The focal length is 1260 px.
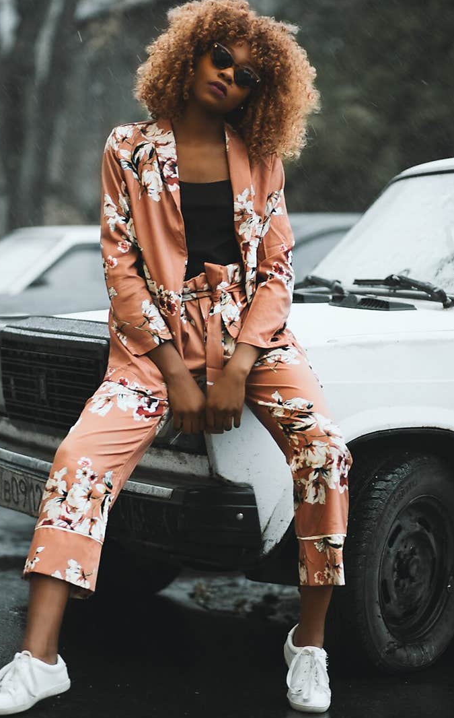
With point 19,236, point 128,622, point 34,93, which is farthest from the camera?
point 34,93

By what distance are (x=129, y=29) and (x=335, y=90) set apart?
6906 mm

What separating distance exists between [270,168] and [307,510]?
3.53 feet

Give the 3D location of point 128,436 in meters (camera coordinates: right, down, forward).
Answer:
(-0.28, 0.22, 3.61)

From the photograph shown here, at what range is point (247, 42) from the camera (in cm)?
388

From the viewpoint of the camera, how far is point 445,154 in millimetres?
18696

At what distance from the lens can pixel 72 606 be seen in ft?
16.5

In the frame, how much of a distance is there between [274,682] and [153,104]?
6.21 feet

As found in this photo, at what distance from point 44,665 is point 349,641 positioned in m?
1.04

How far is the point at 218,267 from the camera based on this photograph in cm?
386

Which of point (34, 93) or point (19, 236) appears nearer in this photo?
point (19, 236)

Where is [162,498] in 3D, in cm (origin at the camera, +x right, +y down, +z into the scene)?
(-20, 42, 383)

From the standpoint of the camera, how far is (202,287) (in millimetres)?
3855

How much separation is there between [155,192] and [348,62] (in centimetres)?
1658

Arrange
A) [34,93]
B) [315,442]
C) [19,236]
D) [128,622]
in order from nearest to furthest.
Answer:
[315,442], [128,622], [19,236], [34,93]

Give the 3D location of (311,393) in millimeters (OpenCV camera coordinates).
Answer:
(252, 101, 3741)

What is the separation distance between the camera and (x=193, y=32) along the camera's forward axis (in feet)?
12.7

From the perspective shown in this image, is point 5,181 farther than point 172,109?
Yes

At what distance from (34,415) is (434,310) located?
149 cm

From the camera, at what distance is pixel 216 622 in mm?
4913

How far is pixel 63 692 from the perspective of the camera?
12.2 ft

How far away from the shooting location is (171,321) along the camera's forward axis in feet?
12.4

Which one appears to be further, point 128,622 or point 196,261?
point 128,622
